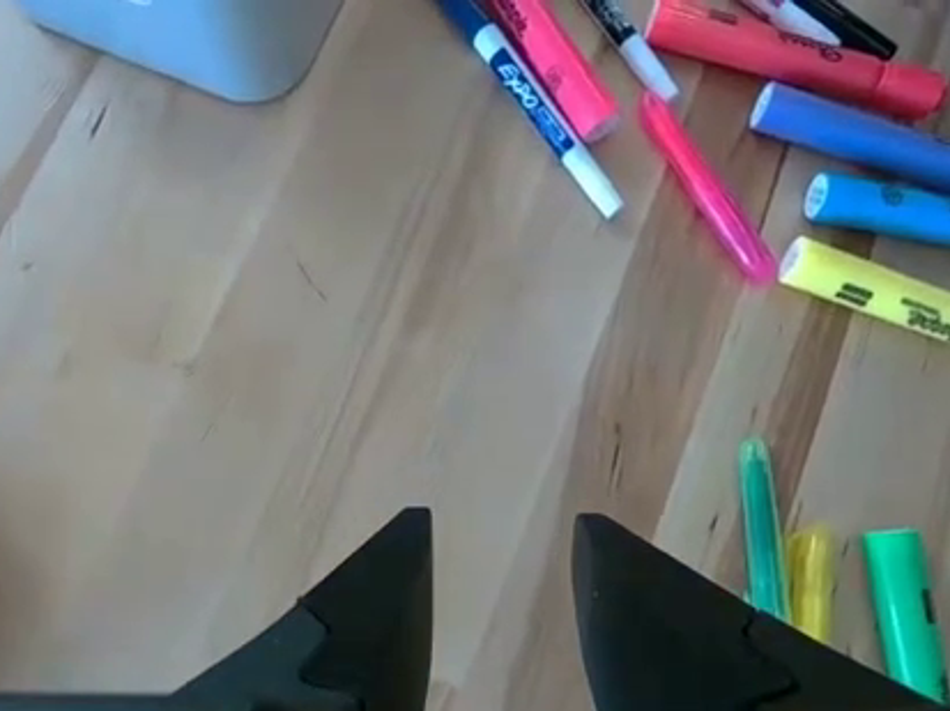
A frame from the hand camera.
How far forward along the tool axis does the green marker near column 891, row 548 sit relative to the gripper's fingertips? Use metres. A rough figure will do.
0.13 m
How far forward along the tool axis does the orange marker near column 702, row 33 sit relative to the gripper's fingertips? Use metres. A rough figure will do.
0.23 m
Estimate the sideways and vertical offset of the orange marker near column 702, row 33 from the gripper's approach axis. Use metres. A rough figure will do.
right by 0.09 m, up by 0.10 m
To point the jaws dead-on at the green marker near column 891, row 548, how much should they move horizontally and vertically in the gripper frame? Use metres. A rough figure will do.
right by 0.15 m, down by 0.08 m
